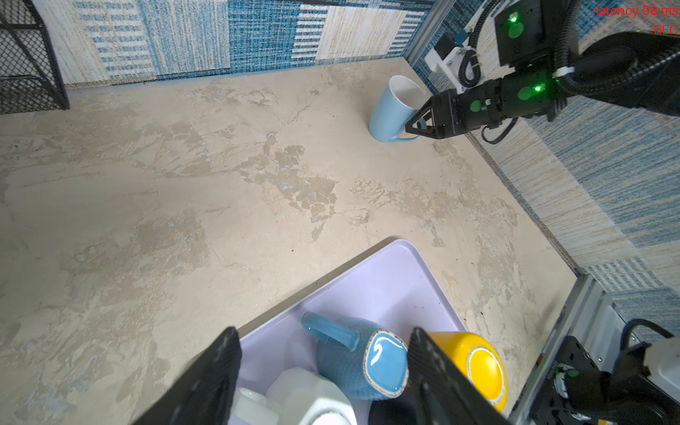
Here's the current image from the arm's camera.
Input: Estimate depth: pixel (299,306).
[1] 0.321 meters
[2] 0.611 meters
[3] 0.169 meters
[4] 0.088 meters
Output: 1
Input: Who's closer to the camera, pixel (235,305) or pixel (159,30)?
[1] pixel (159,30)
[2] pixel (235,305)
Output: 2
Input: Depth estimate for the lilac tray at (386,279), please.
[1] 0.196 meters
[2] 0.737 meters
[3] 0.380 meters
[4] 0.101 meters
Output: 3
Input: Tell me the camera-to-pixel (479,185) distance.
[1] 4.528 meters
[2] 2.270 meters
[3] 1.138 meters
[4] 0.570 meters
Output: 4
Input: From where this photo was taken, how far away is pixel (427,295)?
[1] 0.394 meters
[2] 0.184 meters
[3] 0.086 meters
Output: 1
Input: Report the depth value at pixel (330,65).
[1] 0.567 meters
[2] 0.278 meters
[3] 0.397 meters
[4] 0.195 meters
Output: 1
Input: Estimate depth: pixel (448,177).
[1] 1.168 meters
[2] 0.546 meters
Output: 2
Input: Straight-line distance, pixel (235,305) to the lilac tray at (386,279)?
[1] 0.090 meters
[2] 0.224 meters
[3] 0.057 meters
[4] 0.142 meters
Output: 2
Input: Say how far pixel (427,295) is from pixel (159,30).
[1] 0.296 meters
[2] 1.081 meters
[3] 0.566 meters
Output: 3
